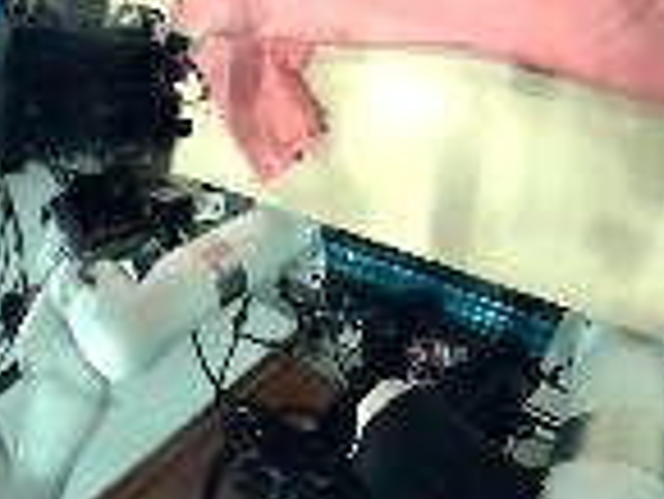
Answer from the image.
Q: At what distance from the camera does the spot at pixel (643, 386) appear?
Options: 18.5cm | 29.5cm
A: 18.5cm
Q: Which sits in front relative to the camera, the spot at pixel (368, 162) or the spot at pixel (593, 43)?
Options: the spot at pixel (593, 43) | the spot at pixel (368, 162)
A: the spot at pixel (593, 43)
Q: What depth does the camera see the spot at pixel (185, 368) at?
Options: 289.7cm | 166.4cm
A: 166.4cm
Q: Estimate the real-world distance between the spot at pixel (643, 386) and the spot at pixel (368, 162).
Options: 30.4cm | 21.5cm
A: 30.4cm
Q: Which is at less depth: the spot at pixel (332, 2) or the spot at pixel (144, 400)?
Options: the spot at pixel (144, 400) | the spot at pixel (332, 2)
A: the spot at pixel (332, 2)
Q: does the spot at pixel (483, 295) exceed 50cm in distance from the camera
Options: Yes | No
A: No
